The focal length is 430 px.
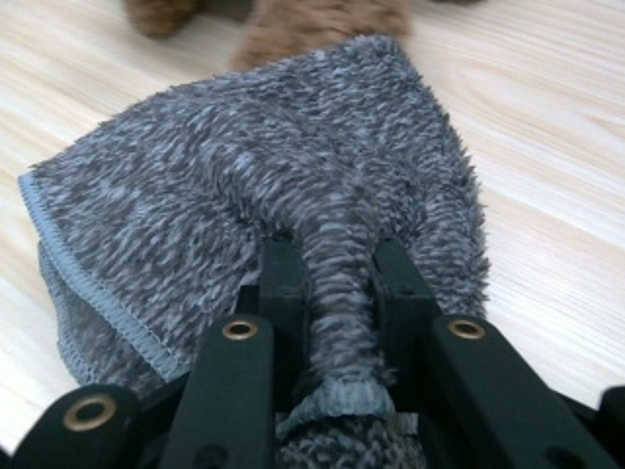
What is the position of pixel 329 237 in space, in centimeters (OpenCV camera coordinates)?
(0.3, 0.1, 9.1)

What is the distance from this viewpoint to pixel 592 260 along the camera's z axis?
182mm

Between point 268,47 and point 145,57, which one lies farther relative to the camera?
point 145,57

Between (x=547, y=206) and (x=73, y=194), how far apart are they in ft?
0.62

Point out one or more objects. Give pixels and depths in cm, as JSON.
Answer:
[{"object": "bunched grey cloth", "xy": [270, 196], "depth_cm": 9.9}]

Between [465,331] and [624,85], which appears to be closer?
[465,331]

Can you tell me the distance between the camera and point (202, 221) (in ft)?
0.34

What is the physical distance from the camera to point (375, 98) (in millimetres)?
145

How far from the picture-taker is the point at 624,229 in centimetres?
19.0

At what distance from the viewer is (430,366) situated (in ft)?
0.23

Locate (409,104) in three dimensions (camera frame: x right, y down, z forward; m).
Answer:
(0.032, -0.043, 0.143)

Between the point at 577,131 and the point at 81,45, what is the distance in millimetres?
273

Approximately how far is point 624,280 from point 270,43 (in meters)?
0.18

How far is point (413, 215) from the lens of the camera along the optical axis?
0.11m

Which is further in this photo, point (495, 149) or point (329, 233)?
point (495, 149)

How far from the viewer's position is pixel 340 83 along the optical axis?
14.9 centimetres

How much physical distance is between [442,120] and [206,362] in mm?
111

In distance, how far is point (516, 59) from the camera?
9.55 inches
